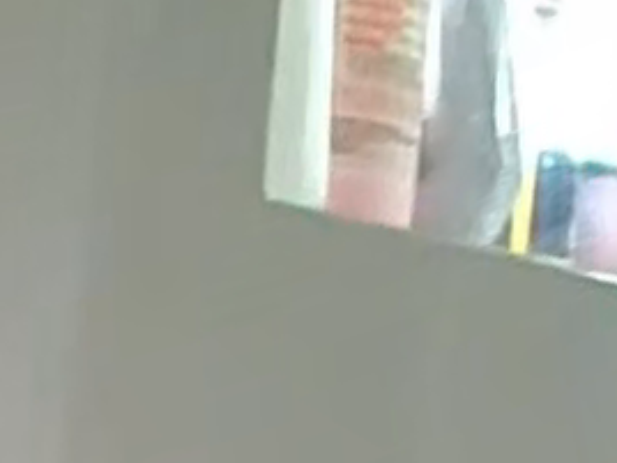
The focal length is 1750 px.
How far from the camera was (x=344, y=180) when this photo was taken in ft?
2.57

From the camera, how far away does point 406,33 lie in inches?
30.36

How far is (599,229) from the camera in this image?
3.104ft

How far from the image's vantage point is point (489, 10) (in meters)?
0.84

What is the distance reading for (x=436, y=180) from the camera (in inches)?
32.11

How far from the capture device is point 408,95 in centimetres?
77.4

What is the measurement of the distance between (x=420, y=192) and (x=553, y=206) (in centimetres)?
10.8

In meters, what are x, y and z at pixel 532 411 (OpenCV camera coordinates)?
(0.102, 0.081, 0.796)

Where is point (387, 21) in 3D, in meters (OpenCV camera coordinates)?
(0.035, -0.092, 0.769)

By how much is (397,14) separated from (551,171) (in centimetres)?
17.2

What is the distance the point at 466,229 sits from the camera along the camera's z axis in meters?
0.82

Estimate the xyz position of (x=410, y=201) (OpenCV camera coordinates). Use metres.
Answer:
(0.047, -0.014, 0.805)

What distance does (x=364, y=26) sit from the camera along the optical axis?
0.77 m

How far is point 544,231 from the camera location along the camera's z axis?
898 mm

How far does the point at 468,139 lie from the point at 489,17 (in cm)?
6.3
